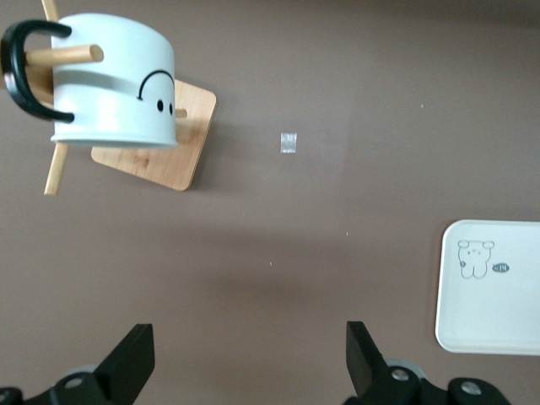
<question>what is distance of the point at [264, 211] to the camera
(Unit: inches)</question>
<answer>Maybe 20.5 inches.</answer>
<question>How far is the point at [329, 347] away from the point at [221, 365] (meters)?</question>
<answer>Looks like 0.183 meters.</answer>
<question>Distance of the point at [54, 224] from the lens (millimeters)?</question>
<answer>524 millimeters, roughly.</answer>
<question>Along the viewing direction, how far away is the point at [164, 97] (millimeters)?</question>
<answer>Somewhere near 253 millimeters.</answer>
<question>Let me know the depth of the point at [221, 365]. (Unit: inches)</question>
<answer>The point at [221, 365] sits about 21.4 inches away.</answer>
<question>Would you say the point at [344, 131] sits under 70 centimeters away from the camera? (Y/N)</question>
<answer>Y.</answer>
